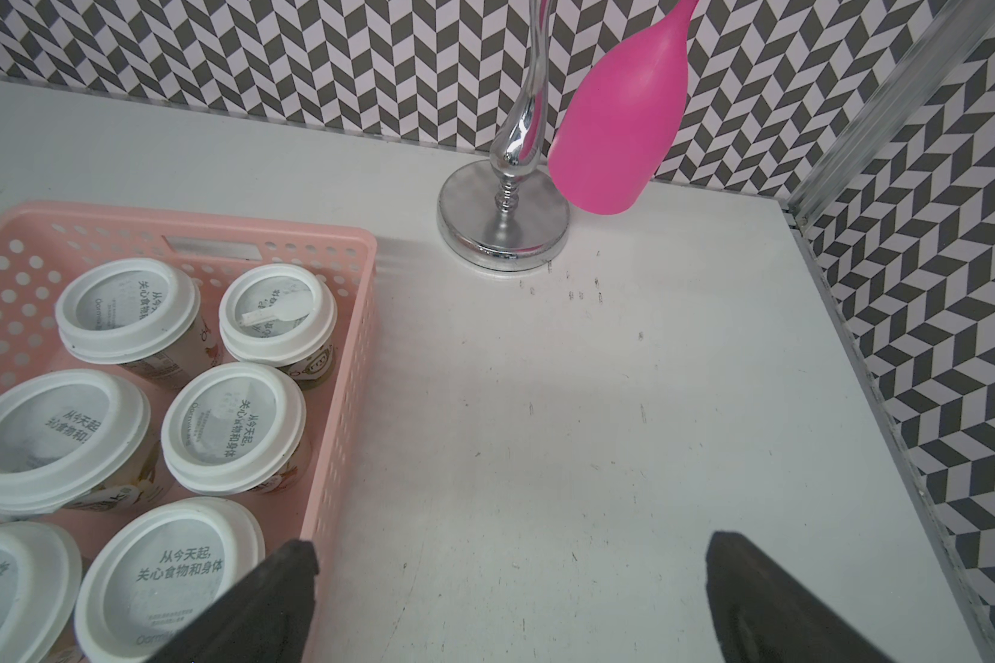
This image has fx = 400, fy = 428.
<question>How far must I translate sideways so my jaws align with the yogurt cup at <62, 444>? I need it in cm. Roughly is fine.</question>
<answer>23 centimeters left</answer>
<question>how much further forward from the gripper tips to the broad white lid at <198, 536>
I need it in cm. Roughly is fine.</question>
<answer>7 centimeters</answer>
<question>To grab the broad white lid at <198, 536>, do I steer left or right?</question>
<answer>Left</answer>
<question>how far do I still have to push forward to be even with the yogurt cup at <62, 444>
I need it in cm. Roughly is fine.</question>
<answer>10 centimeters</answer>
